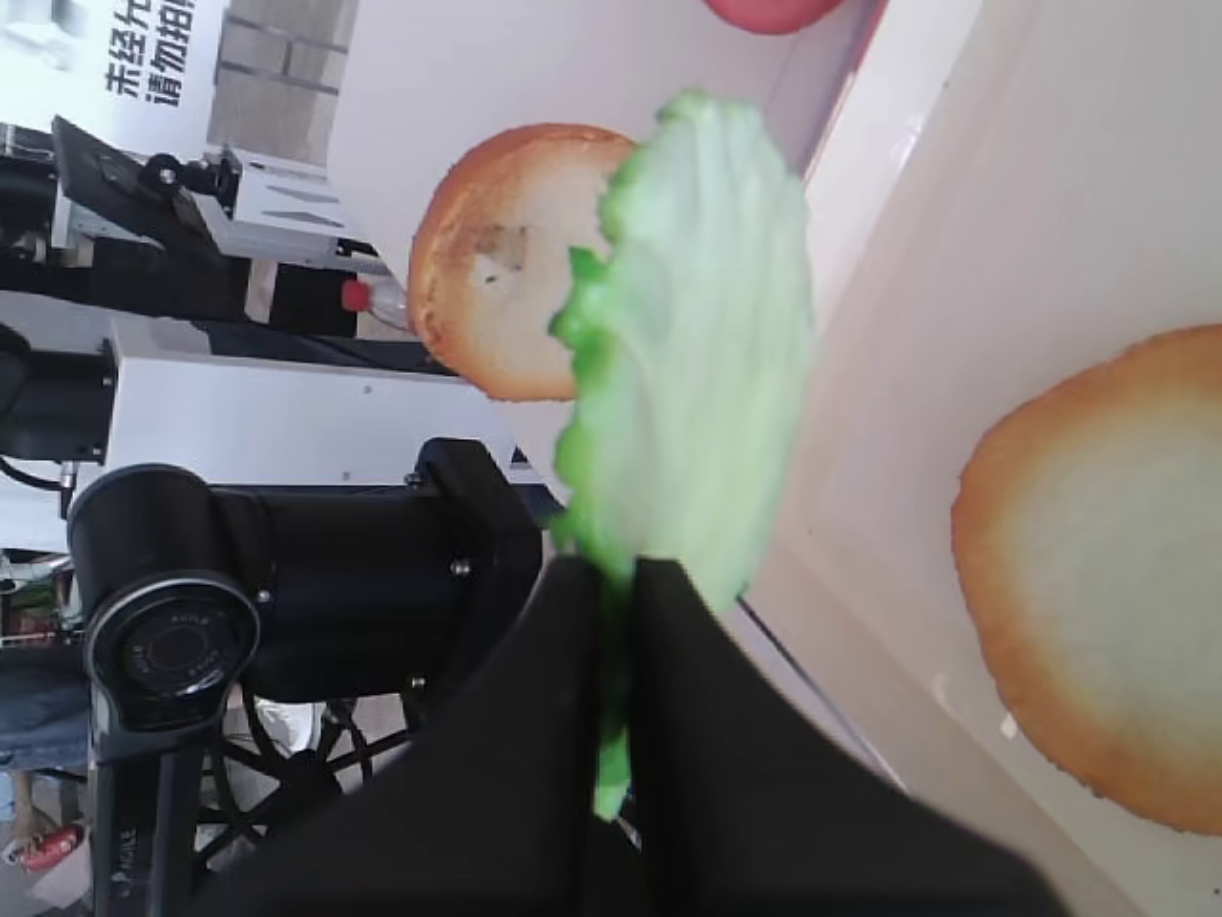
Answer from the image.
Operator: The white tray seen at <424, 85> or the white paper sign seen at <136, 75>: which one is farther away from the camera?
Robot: the white paper sign
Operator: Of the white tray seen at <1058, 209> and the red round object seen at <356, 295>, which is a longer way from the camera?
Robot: the red round object
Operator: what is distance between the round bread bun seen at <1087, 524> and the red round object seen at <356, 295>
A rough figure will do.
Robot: 0.94 metres
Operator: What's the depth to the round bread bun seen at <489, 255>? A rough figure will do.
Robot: 0.28 metres
